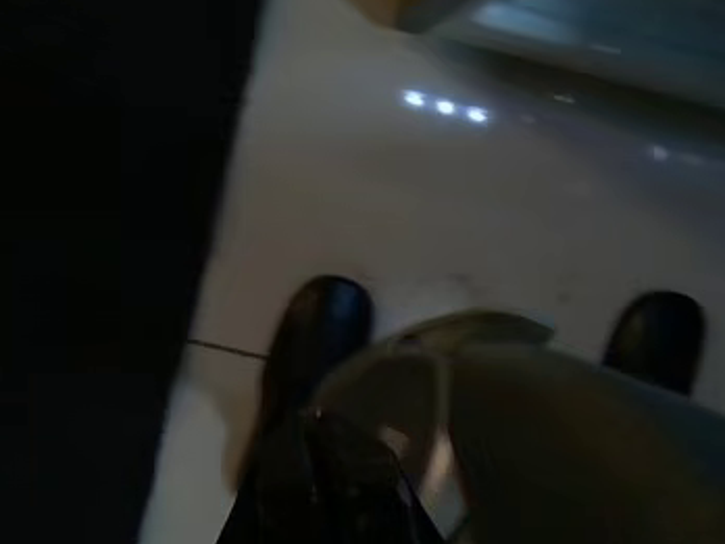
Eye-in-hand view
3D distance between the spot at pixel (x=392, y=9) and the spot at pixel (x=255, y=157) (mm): 135
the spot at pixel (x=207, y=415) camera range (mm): 578
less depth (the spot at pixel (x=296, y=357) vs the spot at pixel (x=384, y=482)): spot at pixel (x=384, y=482)
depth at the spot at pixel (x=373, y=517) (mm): 82
